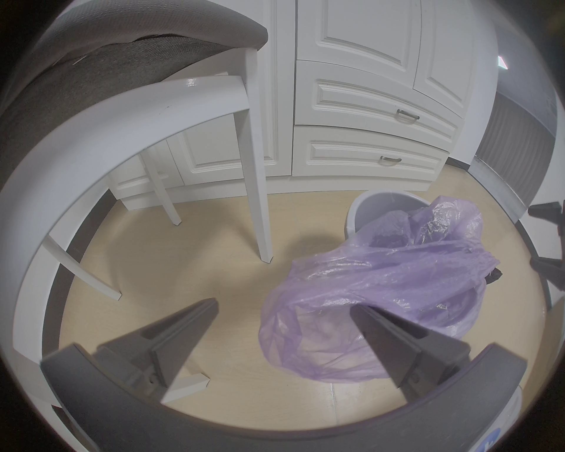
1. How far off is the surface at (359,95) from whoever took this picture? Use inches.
12.9 inches.
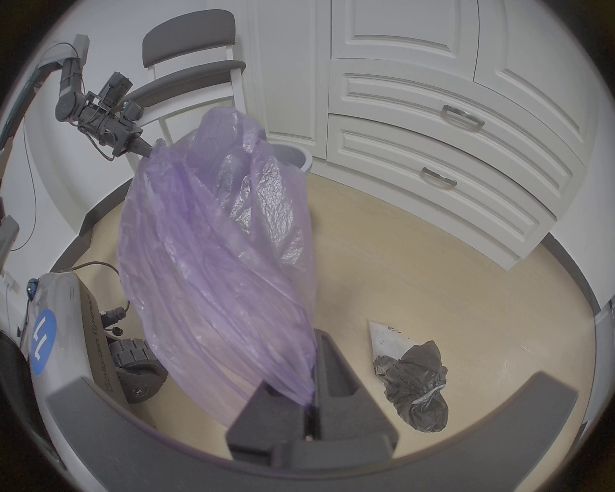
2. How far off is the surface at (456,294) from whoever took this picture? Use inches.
12.9 inches.
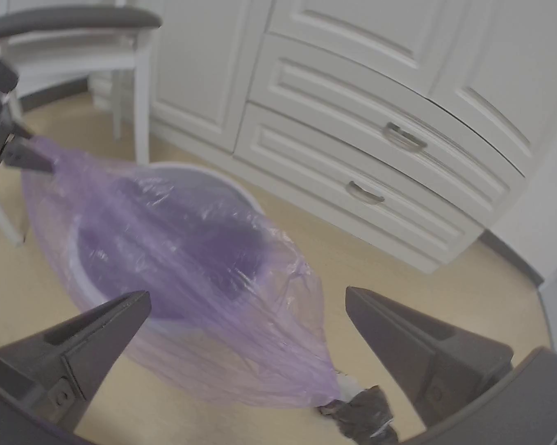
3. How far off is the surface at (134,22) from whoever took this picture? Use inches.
6.6 inches.
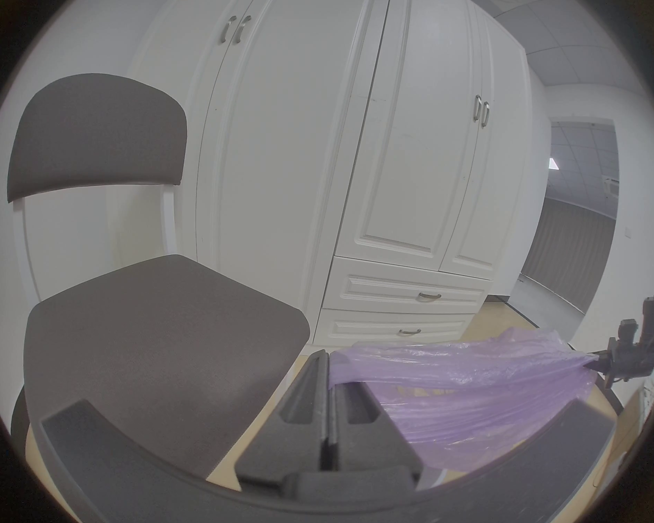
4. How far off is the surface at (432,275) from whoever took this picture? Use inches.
23.2 inches.
